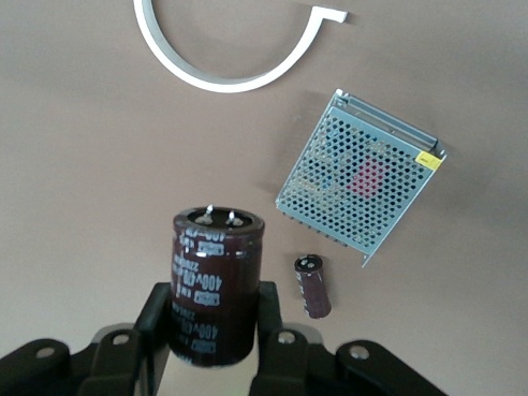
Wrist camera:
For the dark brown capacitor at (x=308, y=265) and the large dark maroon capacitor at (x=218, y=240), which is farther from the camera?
The dark brown capacitor
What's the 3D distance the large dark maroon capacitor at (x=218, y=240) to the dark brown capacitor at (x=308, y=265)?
Approx. 32.5 cm
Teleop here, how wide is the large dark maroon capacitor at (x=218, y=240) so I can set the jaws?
Approx. 2.9 cm
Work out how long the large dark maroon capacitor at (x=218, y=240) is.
Approx. 5.1 cm
